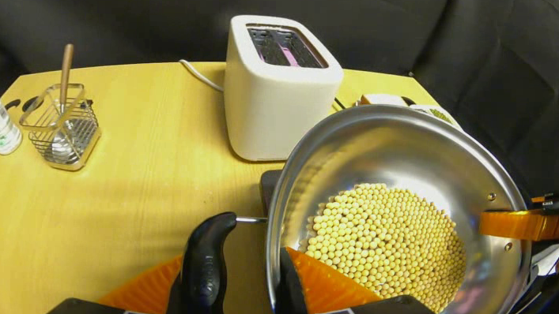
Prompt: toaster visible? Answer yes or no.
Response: yes

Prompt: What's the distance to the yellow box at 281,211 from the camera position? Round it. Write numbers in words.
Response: not visible

